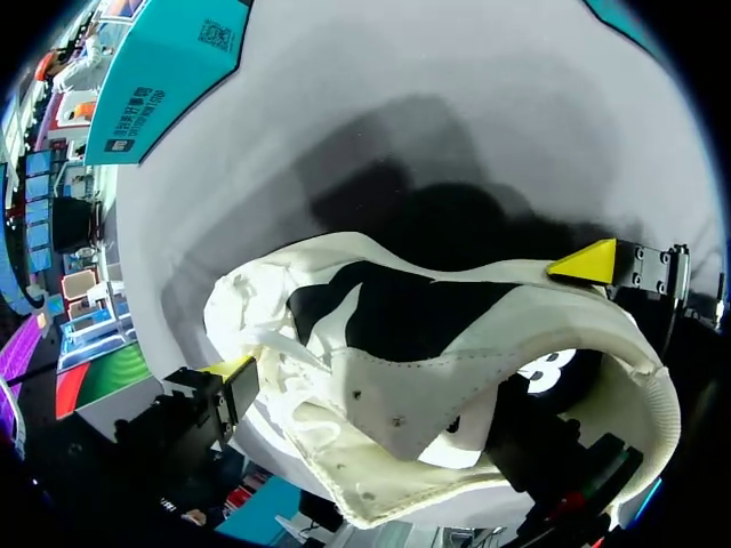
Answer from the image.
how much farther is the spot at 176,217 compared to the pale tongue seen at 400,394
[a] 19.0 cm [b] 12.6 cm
[a] 19.0 cm
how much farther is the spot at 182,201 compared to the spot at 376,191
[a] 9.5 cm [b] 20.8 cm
[a] 9.5 cm
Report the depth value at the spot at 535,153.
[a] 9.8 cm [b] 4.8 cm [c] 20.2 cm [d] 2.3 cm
[a] 9.8 cm
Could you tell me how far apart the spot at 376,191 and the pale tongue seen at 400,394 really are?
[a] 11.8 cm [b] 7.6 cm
[a] 11.8 cm
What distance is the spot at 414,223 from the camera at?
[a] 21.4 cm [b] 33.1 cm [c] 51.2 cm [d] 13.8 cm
[d] 13.8 cm
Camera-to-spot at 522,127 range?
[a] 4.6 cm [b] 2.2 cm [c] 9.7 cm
[c] 9.7 cm
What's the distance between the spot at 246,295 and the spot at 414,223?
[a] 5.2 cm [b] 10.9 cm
[b] 10.9 cm
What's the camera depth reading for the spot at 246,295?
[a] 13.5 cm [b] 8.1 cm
[a] 13.5 cm
